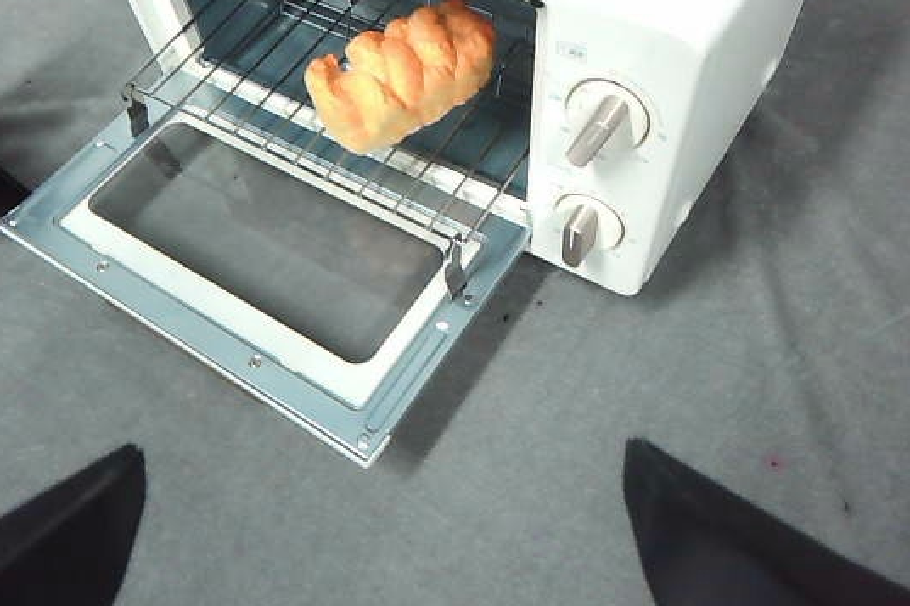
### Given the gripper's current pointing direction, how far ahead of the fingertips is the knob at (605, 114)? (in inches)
8.2

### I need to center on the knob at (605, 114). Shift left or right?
right

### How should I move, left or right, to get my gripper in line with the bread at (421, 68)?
right

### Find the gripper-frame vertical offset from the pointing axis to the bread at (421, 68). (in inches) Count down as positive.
-1.2

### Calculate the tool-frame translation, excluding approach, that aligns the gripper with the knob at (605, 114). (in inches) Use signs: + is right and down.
[3.5, -0.9]

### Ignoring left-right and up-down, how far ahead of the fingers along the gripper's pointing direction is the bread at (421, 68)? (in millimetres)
311

